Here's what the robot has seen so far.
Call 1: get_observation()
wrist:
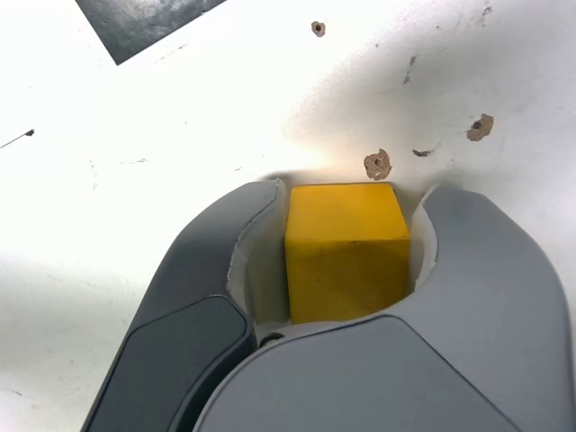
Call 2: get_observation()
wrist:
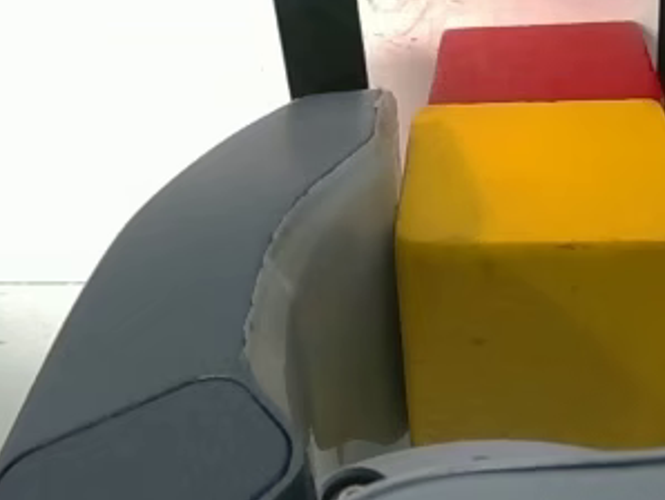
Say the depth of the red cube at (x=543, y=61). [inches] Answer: Around 6 inches
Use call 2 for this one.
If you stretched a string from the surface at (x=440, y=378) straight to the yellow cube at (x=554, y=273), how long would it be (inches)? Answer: Around 1 inch
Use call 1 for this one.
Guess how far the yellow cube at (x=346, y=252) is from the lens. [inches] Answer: Around 5 inches
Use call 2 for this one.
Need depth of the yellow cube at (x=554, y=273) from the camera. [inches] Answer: Around 4 inches
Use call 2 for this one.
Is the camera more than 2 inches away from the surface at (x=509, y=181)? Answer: Yes
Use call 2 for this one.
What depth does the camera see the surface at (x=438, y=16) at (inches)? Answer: Around 7 inches
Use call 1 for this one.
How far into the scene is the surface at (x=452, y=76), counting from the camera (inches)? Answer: Around 5 inches
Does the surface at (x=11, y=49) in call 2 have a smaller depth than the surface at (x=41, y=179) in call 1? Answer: No
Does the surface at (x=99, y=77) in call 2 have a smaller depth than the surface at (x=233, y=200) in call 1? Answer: No
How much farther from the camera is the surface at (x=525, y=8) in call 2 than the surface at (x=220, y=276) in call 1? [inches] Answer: 4 inches
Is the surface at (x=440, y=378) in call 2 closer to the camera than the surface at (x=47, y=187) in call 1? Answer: Yes
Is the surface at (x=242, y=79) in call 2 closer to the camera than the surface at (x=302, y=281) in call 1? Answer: No
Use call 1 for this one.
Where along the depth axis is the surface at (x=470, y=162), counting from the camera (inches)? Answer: Around 5 inches
